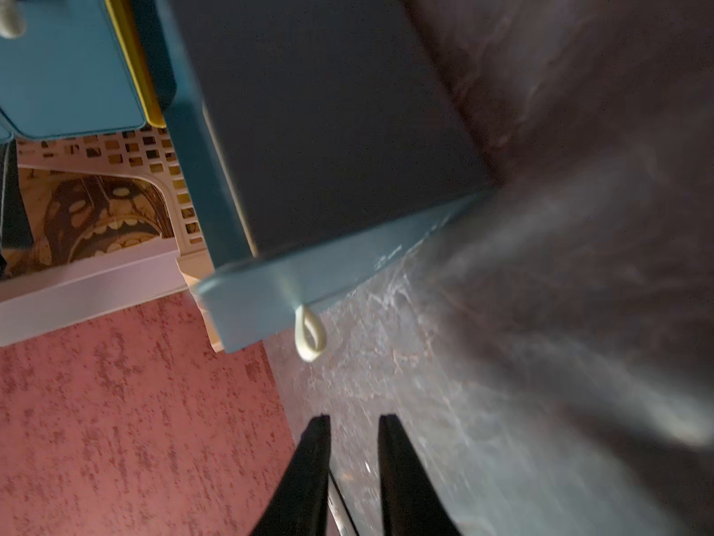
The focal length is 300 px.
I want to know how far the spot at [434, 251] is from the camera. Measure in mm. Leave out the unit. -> 101
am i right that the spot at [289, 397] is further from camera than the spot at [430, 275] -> yes
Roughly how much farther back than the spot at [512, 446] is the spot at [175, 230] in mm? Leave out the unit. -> 266
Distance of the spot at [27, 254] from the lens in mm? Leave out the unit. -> 318
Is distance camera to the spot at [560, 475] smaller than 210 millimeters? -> yes
